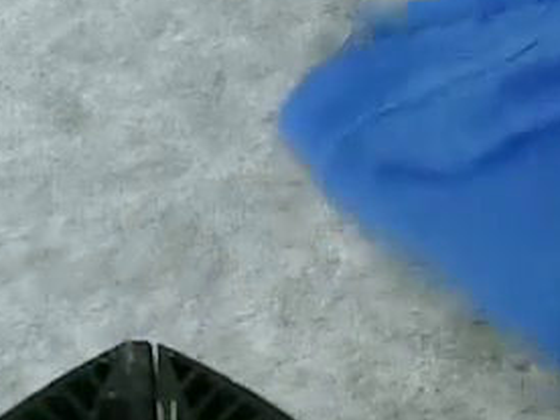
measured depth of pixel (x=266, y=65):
22.5 centimeters
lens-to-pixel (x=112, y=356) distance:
13.0 centimeters
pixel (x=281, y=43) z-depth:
22.4 centimeters
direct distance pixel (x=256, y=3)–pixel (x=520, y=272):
9.1 centimeters
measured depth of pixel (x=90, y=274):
22.7 centimeters
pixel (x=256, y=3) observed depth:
22.2 centimeters
